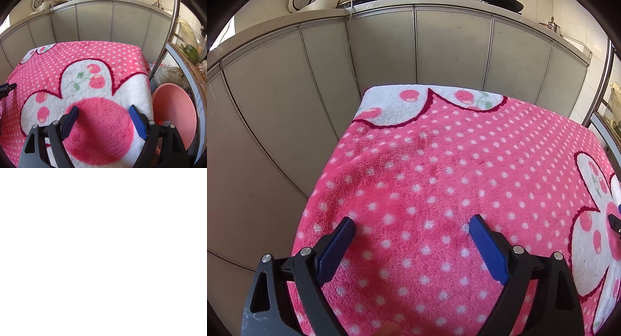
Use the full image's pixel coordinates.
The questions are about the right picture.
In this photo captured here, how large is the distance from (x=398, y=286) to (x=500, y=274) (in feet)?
0.210

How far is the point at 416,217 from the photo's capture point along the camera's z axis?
0.384ft

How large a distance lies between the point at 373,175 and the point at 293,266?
0.098 meters

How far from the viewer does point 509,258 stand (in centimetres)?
6.5

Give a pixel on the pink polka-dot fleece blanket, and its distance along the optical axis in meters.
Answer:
[439,180], 0.135 meters

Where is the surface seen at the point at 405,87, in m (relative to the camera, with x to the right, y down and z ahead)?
(-0.012, -0.136, 0.220)

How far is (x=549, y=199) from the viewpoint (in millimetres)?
118

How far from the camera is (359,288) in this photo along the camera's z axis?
0.277 feet

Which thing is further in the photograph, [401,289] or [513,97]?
[513,97]

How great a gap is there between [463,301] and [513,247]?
50mm

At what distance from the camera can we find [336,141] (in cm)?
76.1

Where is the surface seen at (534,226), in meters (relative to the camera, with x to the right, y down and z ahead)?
(0.106, 0.044, 0.105)

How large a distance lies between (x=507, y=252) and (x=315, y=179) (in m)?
0.733

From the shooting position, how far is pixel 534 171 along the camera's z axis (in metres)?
0.138

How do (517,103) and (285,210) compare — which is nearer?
(517,103)

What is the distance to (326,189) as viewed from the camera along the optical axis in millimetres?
121

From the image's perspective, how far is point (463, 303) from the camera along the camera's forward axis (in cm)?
7.8
